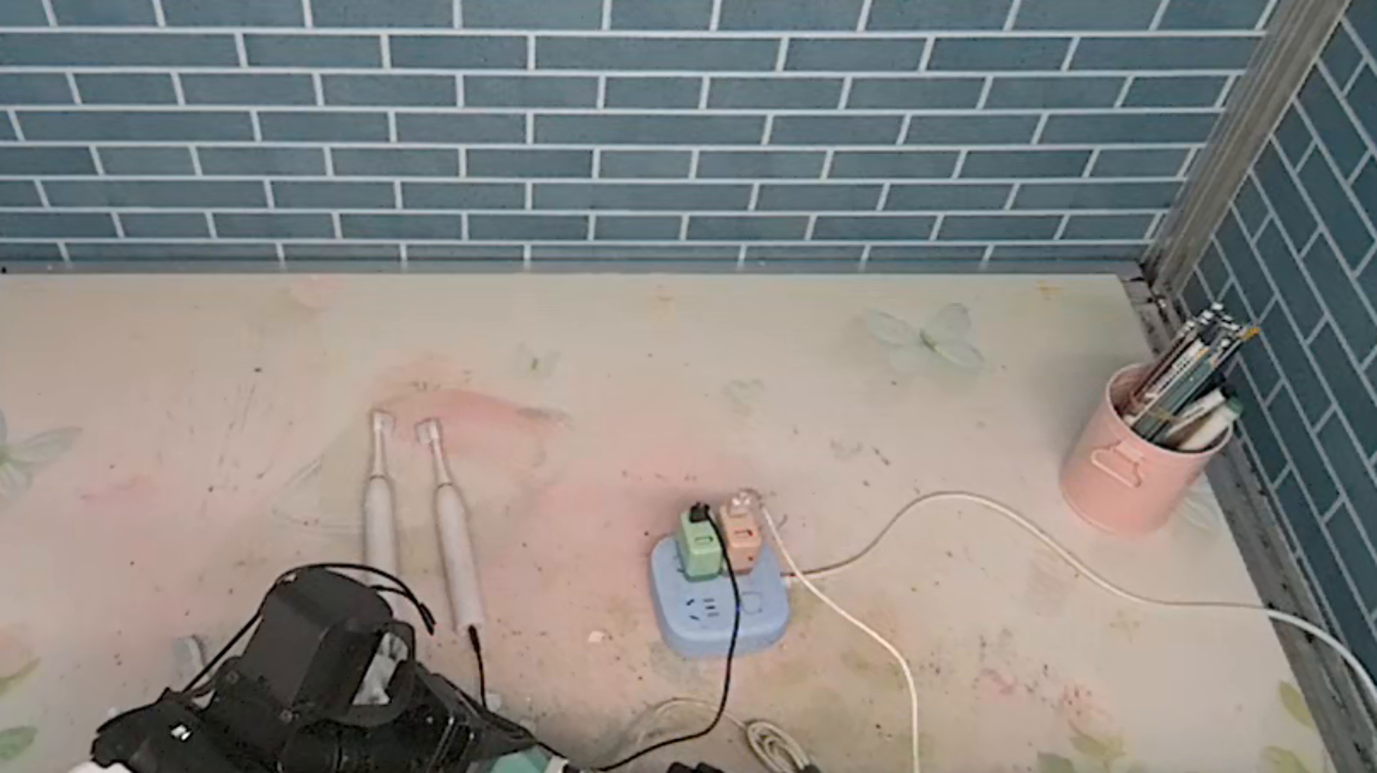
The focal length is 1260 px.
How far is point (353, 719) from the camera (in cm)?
68.7
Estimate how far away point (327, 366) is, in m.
1.162
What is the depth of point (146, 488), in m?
1.069
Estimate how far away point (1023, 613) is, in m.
1.003
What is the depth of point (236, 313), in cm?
121.4
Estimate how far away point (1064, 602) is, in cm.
100.9
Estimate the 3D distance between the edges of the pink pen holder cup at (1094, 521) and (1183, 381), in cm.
13.2
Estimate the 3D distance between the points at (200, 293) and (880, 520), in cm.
67.0
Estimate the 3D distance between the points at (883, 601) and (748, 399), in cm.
22.6
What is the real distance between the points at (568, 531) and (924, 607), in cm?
29.1
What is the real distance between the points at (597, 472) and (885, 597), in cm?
25.6
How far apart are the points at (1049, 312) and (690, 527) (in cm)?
49.7
